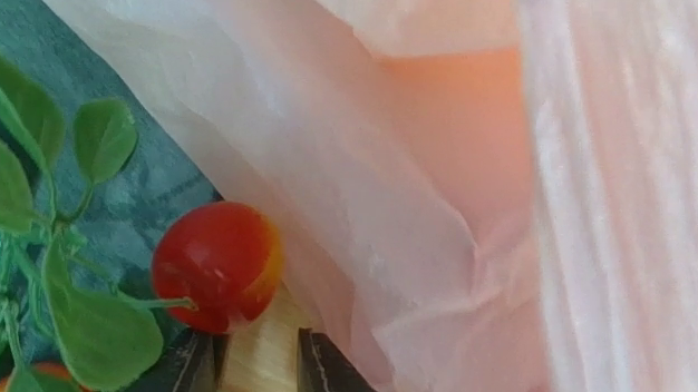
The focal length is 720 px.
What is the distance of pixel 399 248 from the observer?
6.55 inches

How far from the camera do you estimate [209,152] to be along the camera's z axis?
0.161m

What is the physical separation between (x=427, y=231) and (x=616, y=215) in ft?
0.132

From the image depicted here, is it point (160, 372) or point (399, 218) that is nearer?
point (160, 372)

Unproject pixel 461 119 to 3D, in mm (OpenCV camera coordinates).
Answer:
(26, -17, 175)

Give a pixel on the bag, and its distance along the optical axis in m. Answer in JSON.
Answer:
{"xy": [595, 204], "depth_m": 0.165}

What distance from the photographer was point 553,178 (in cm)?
16.6

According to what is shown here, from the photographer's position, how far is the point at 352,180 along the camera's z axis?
6.45 inches

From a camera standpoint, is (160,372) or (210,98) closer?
(160,372)

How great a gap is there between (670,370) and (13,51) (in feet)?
0.513

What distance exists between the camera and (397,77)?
17.7cm

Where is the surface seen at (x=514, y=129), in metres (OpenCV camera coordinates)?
(0.038, -0.015, 0.176)

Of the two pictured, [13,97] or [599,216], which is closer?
[13,97]

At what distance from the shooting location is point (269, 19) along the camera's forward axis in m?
0.164

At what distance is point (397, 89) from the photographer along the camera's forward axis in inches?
6.85

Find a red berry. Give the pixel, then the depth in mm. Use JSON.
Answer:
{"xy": [221, 266], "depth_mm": 136}

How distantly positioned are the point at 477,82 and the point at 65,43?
95mm

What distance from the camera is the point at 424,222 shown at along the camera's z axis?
16.7cm
